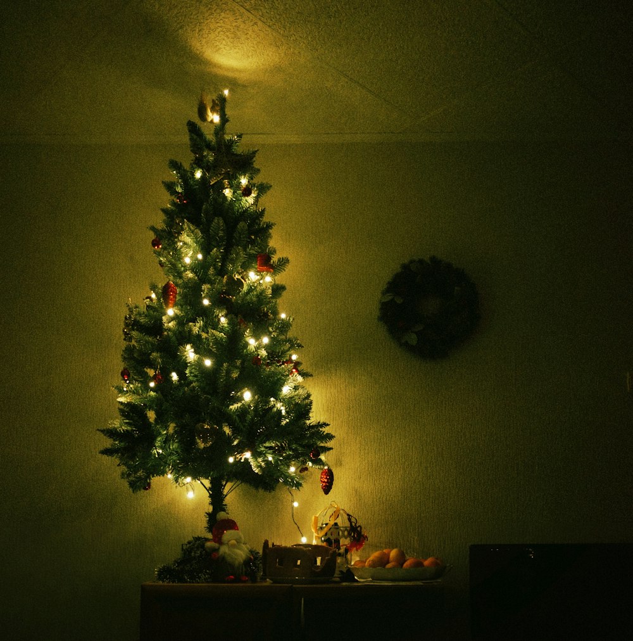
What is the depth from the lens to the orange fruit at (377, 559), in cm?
286.7
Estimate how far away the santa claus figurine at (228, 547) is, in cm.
259.0
